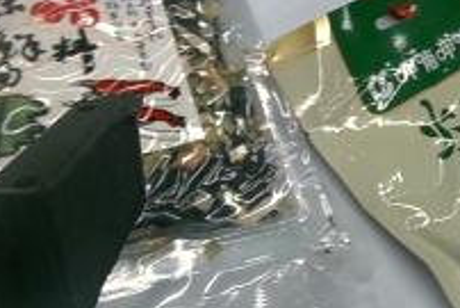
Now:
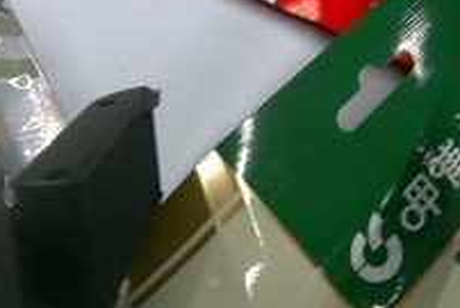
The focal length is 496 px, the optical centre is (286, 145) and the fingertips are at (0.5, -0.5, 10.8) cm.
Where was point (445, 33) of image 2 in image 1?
[436, 0]
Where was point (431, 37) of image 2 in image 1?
[428, 0]
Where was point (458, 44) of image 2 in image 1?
[443, 7]
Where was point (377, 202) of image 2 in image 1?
[386, 64]
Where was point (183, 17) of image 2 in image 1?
out of view
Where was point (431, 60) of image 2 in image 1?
[426, 10]
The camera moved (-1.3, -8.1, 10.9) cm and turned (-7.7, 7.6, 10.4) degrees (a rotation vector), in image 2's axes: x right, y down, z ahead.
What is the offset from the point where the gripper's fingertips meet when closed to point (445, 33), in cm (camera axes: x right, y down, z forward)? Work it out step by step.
Same point in image 1: (436, 0)
Lens distortion: small
Without the rotation = (436, 0) rotated by (7.7, -7.6, -10.4) degrees = (338, -90)
Parallax in y = -90 - 33 = -123 px
Pixels from centre = -90 - 145 = -235 px
Depth = (focal length * move down - pixels from centre * move ahead) / parallax = (496 * (-8.1) - (-235) * 10.9) / (-123) = (-4017.6 - (-2561.5)) / (-123) = -1456.1 / (-123) = 11.8 cm
Right of the camera = (x - centre x) * depth / focal length = (445 - 286) * 11.8 / 496 = 3.8 cm
Down from the camera = (y - centre y) * depth / focal length = (33 - 145) * 11.8 / 496 = -2.7 cm
From the fingertips = (right, down, depth) - fingertips = (3.8, -2.7, 11.8) - (0.5, -0.5, 10.8) = (3.3, -2.2, 1.0) cm
Would closing now pinch that exact spot? no
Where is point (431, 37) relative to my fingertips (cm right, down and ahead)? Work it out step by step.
Same point in image 1: (428, 0)
Lens distortion: small
Without the rotation = (428, 0) rotated by (7.7, -7.6, -10.4) degrees = (330, -89)
Parallax in y = -89 - 37 = -126 px
Pixels from centre = -89 - 145 = -234 px
Depth = (focal length * move down - pixels from centre * move ahead) / parallax = (496 * (-8.1) - (-234) * 10.9) / (-126) = (-4017.6 - (-2550.6)) / (-126) = -1467 / (-126) = 11.6 cm
Right of the camera = (x - centre x) * depth / focal length = (431 - 286) * 11.6 / 496 = 3.4 cm
Down from the camera = (y - centre y) * depth / focal length = (37 - 145) * 11.6 / 496 = -2.5 cm
From the fingertips = (right, down, depth) - fingertips = (3.4, -2.5, 11.6) - (0.5, -0.5, 10.8) = (2.9, -2.0, 0.8) cm
Would closing now pinch that exact spot? no
